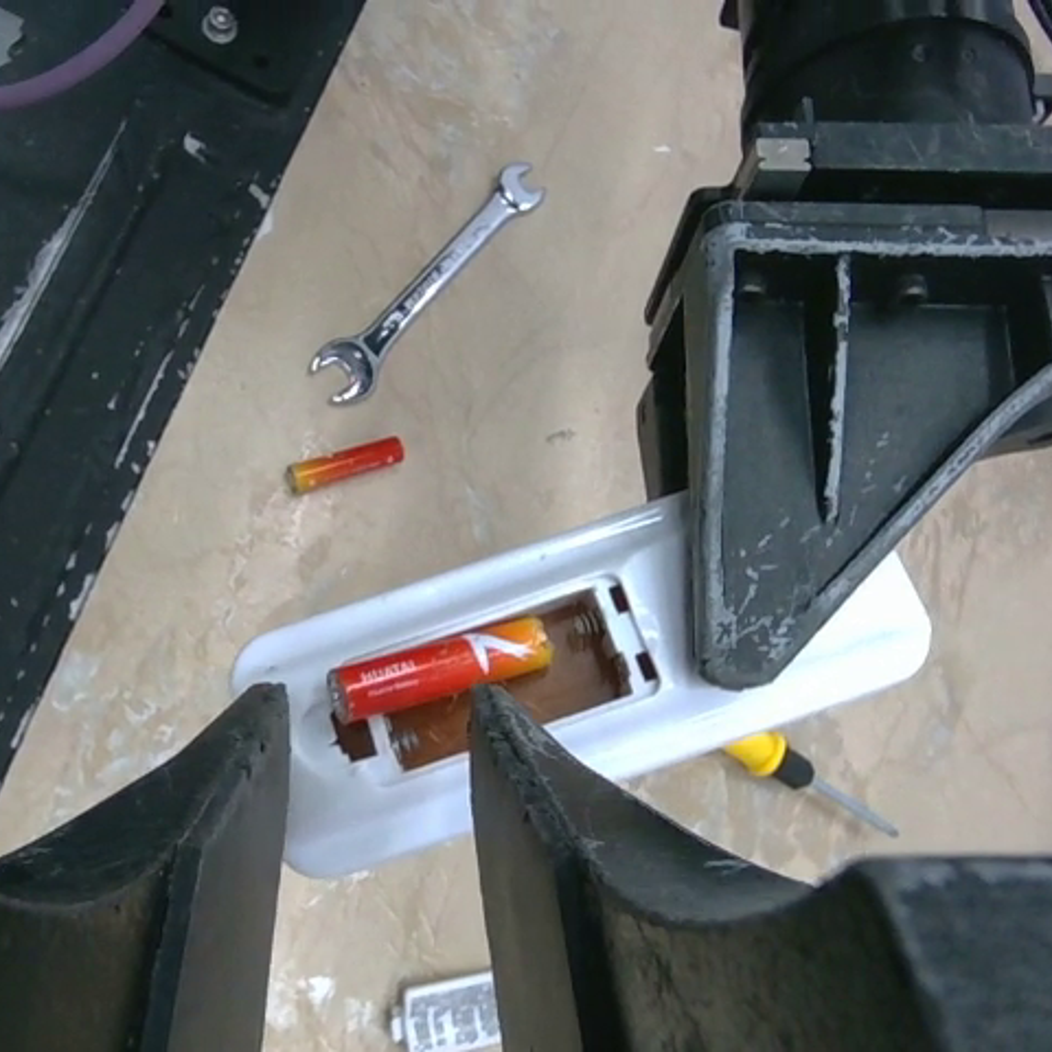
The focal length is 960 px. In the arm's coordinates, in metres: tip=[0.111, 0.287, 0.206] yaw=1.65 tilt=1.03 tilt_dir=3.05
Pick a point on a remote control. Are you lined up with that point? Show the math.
Remote control: at (860, 636)
Where the gripper would land if lowered straight down: (346, 709)
Offset right in the picture: about 0.092 m
Offset up in the picture: about 0.013 m
Picture right, in the arm's axes = (cos(yaw), sin(yaw)) = (cos(1.65), sin(1.65)) = (-0.079, 0.997)
Picture up, in the arm's axes = (-sin(yaw), cos(yaw)) = (-0.997, -0.079)
Move = offset right * picture right + offset up * picture up = 0.092 * (-0.079, 0.997) + 0.013 * (-0.997, -0.079) = (-0.020, 0.091) m
Target = tip + move = (0.111, 0.287) + (-0.020, 0.091) = (0.091, 0.378) m
Distance to move = sqrt((-0.020)^2 + 0.091^2) = 0.093 m
Lined up (within 0.02 m)? 0.093 >= 0.02, so no
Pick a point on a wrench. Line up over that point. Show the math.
Wrench: at (421, 286)
Where the gripper would land if lowered straight down: (346, 709)
Offset right in the picture: about 0.066 m
Offset up in the picture: about 0.166 m
Picture right, in the arm's axes = (cos(yaw), sin(yaw)) = (cos(1.65), sin(1.65)) = (-0.079, 0.997)
Picture up, in the arm's axes = (-sin(yaw), cos(yaw)) = (-0.997, -0.079)
Move = offset right * picture right + offset up * picture up = 0.066 * (-0.079, 0.997) + 0.166 * (-0.997, -0.079) = (-0.171, 0.053) m
Target = tip + move = (0.111, 0.287) + (-0.171, 0.053) = (-0.060, 0.340) m
Distance to move = sqrt((-0.171)^2 + 0.053^2) = 0.179 m
Already lined up (within 0.02 m)? 0.179 >= 0.02, so no
